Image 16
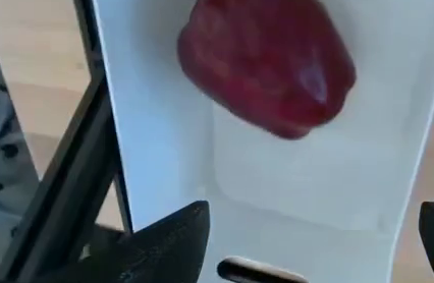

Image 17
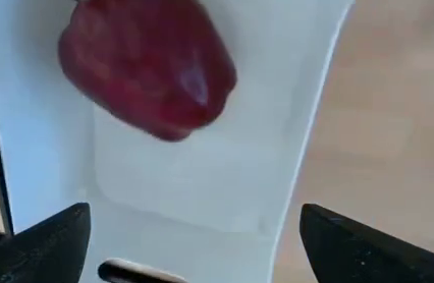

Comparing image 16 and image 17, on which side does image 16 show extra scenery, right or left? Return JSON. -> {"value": "left"}
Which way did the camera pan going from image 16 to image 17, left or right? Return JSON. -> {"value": "right"}
